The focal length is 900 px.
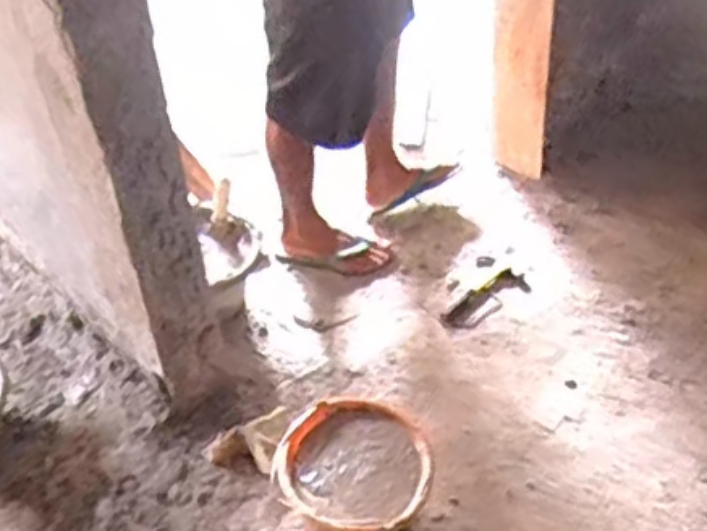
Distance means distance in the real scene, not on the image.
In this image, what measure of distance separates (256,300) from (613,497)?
2.574 ft

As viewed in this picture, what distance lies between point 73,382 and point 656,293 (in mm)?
1168

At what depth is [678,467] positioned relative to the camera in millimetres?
1558

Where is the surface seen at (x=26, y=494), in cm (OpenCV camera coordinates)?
(-55.3, 38.7, 154.4)

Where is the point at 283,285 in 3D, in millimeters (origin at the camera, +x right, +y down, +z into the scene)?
(-143, 42, 1867)

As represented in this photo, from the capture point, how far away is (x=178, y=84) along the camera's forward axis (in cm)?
180.4

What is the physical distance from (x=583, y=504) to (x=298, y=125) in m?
0.837

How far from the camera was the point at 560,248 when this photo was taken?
1.931 meters

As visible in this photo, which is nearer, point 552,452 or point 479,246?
point 552,452

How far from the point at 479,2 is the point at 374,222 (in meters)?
0.502

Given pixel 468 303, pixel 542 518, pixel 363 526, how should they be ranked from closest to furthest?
pixel 363 526, pixel 542 518, pixel 468 303

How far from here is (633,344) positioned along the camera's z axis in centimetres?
175.9

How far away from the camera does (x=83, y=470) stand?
5.143 ft

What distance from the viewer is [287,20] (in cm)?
151.0

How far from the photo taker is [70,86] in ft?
3.721

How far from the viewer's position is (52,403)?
166.4cm

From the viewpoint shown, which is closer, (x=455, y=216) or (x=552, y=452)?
(x=552, y=452)

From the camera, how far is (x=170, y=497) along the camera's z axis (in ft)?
5.026

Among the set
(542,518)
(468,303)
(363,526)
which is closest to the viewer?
(363,526)

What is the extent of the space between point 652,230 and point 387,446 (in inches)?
34.77

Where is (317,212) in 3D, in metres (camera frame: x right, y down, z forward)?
(-0.074, -0.109, 1.877)

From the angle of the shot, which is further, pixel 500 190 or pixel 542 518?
pixel 500 190

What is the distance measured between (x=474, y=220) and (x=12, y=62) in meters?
1.039
